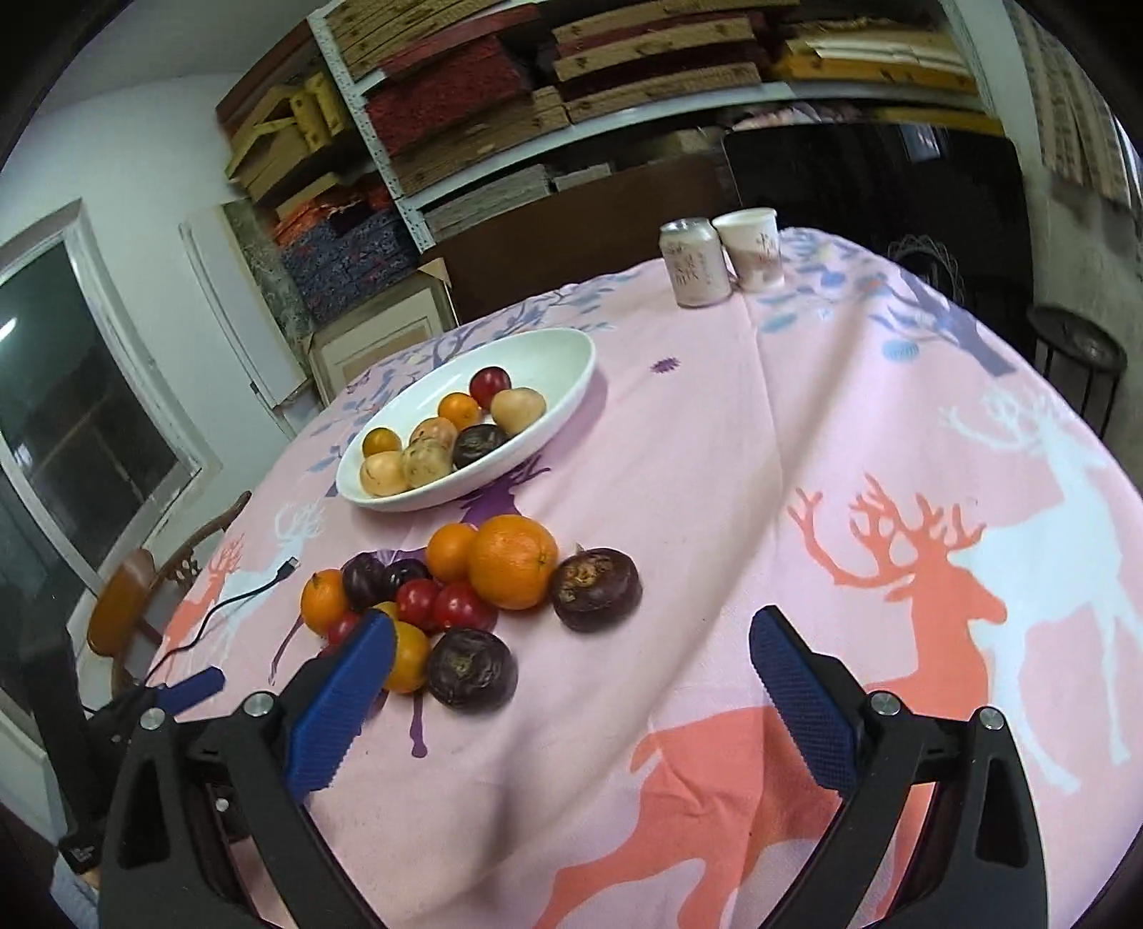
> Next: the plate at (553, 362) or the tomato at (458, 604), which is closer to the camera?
The tomato
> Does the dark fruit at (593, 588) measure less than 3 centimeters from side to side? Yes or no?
No
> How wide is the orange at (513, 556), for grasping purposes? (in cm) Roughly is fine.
4 centimeters
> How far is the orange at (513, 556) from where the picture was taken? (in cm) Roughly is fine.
20 centimeters
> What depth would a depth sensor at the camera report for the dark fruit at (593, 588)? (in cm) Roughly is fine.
19 centimeters
